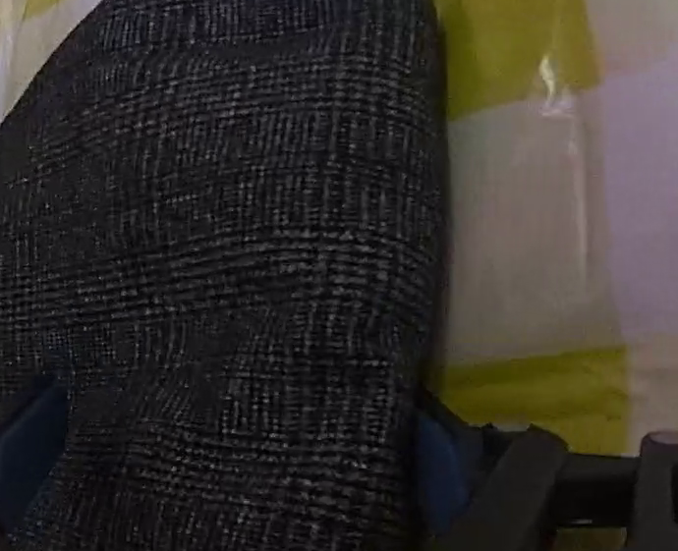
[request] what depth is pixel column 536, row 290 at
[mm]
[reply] Pixel column 536, row 290 sits about 139 mm away.
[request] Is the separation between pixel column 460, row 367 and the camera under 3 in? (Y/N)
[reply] N.
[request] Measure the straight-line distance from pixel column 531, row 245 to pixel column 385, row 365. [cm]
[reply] Approximately 3.8 cm.
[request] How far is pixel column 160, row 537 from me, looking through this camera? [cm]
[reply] Looks like 14.2 cm.
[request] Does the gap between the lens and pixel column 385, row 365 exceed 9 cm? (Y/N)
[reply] Y.
